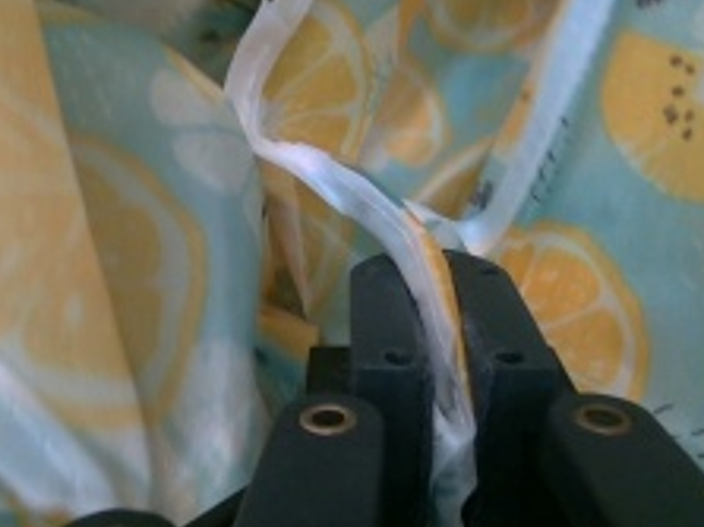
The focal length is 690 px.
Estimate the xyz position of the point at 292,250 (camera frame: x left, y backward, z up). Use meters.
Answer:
(0.011, -0.125, 0.002)

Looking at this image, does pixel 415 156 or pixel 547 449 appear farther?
pixel 415 156

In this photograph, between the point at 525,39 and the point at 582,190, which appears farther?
the point at 525,39

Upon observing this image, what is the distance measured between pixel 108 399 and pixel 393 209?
0.048m

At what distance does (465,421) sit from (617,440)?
0.019 metres

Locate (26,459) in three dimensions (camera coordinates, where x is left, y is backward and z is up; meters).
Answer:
(0.038, -0.078, -0.023)

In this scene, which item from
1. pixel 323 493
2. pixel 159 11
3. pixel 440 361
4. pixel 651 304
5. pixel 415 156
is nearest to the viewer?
pixel 323 493

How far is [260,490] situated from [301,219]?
0.065 meters

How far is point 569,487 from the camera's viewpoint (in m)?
0.065

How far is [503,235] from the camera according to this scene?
0.434ft

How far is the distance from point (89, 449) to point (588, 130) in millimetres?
103

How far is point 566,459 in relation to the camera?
0.217 ft

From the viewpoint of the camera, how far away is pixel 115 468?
0.082m

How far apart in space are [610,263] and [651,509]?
7.1cm

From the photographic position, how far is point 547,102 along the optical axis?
133mm

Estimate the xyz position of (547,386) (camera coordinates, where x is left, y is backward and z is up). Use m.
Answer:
(-0.022, -0.077, -0.014)

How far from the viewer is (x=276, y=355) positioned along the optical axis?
12.8 cm

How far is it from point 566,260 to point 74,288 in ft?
0.282

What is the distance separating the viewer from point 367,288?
3.76 inches

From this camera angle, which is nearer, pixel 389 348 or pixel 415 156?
pixel 389 348

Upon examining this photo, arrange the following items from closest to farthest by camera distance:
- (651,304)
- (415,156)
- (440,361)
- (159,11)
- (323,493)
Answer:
(323,493)
(440,361)
(651,304)
(415,156)
(159,11)

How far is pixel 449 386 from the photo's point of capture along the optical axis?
3.33 inches

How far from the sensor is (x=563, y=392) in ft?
0.254
